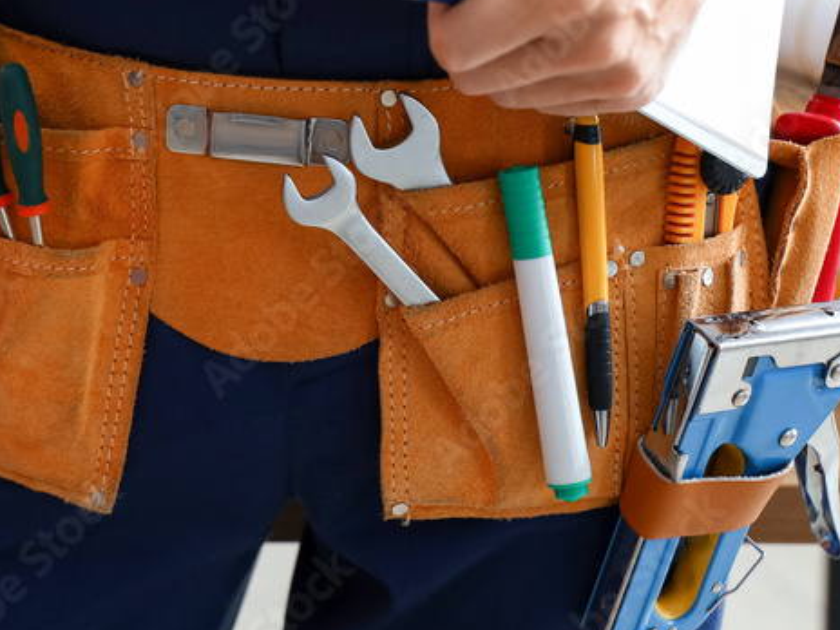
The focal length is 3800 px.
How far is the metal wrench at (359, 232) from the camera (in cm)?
151.5
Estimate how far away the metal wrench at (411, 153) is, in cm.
152.5
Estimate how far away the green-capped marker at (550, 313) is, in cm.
153.4
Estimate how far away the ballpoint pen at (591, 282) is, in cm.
154.6
